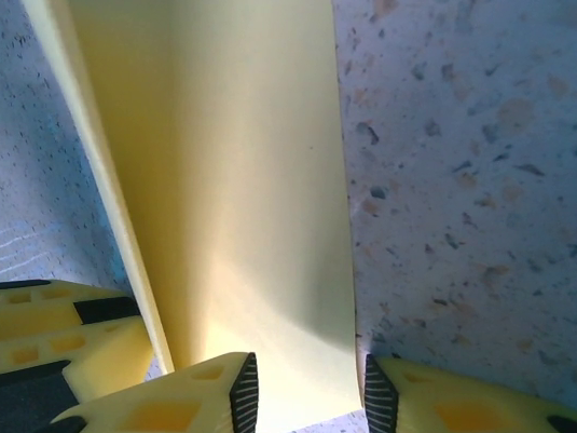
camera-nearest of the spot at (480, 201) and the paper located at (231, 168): the spot at (480, 201)
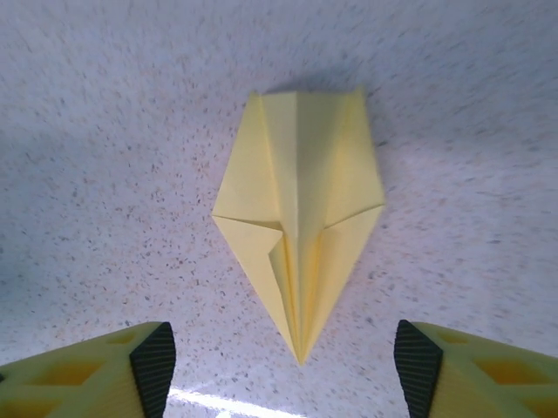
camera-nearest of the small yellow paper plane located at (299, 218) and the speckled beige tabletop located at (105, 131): the small yellow paper plane
